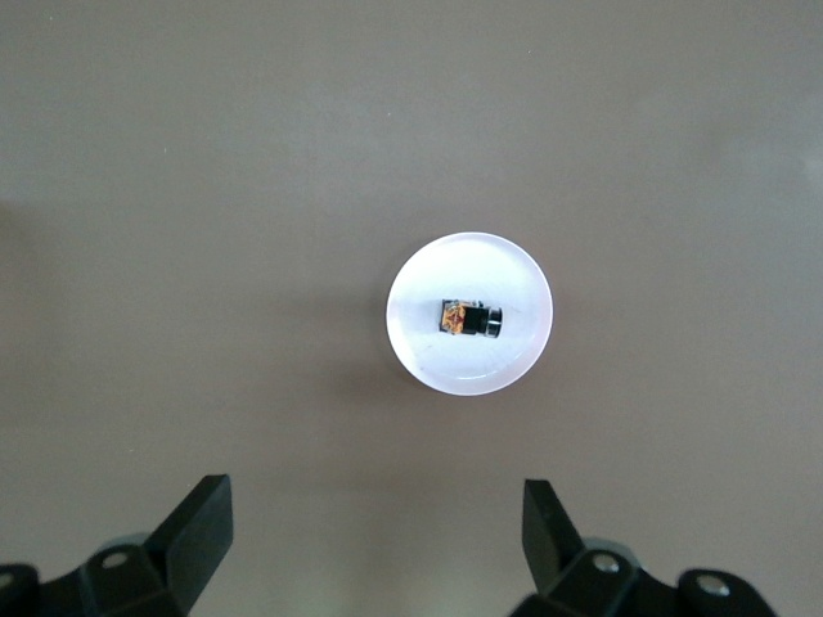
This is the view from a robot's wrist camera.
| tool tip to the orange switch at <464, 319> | 38.6 centimetres |
